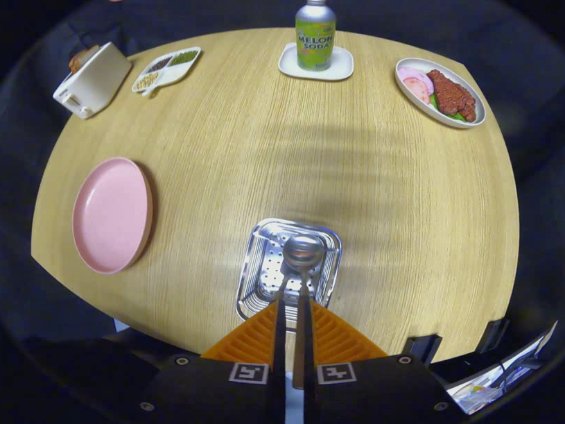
range to the white coaster at (342, 64)	33 cm.
depth at point (211, 289)	28 cm.
point (188, 209) distance from point (159, 317)	20 cm.
point (440, 112)–the white coaster at (342, 64) distance	21 cm.
lens-to-point (440, 112) distance	28 cm.
